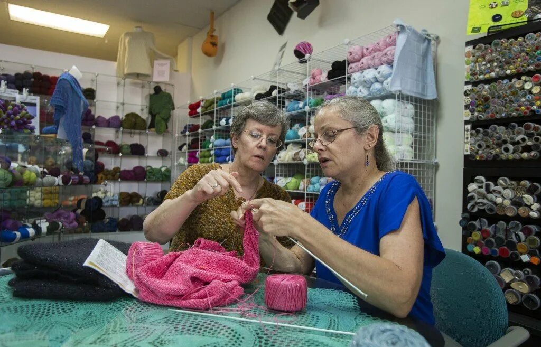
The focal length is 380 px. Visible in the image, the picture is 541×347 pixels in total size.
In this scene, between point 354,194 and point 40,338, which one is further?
point 354,194

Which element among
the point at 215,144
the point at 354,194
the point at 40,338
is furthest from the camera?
the point at 215,144

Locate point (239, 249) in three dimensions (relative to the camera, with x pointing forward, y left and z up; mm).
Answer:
(1780, 148, -358)

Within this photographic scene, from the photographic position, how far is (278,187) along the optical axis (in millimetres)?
2084

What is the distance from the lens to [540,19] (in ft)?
6.54

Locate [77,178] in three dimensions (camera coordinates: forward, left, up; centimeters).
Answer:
(464, 237, -6)

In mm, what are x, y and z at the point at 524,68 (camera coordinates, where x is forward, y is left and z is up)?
(2059, -1382, 572)

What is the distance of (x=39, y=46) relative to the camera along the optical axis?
8.02 meters

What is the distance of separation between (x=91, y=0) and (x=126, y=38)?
0.76 meters

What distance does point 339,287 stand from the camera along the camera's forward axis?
1.26 meters

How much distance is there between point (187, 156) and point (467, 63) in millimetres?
4583

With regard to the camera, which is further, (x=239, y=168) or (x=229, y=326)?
(x=239, y=168)

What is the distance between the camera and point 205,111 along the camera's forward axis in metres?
5.48

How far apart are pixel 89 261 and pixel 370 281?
0.74m

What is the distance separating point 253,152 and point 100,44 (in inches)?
290

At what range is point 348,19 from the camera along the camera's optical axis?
3717mm

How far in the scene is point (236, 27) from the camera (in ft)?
19.2

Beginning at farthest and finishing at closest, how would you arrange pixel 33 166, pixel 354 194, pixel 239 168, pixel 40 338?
pixel 33 166 > pixel 239 168 > pixel 354 194 > pixel 40 338

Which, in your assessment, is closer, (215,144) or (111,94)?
(215,144)

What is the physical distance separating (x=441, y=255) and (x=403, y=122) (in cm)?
158

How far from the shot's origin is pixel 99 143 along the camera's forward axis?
6.19m

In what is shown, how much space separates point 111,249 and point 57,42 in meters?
8.07

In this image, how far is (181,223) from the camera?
5.37 feet
